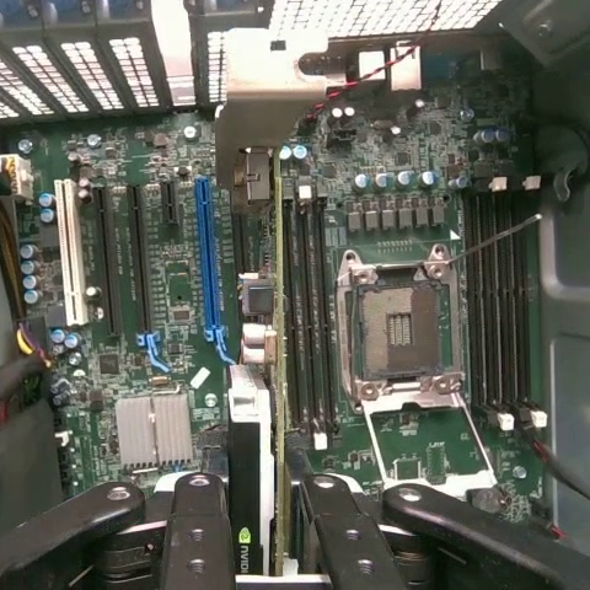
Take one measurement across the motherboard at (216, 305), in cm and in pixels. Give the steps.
Actual span ≈ 31.1 cm
Endpoints: (40, 317), (536, 285)
Span in pixels = √((536 - 40)² + (317 - 285)²) = 497 px
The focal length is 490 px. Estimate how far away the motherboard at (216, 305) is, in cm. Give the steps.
Depth = focal length · actual span / span in pixels = 490 · 31.1 / 497 = 30.7 cm
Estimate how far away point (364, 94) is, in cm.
28.6
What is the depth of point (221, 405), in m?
0.304
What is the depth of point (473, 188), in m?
0.284
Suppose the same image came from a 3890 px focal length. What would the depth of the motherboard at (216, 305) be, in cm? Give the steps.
Depth = focal length · actual span / span in pixels = 3890 · 31.1 / 497 = 243.4 cm
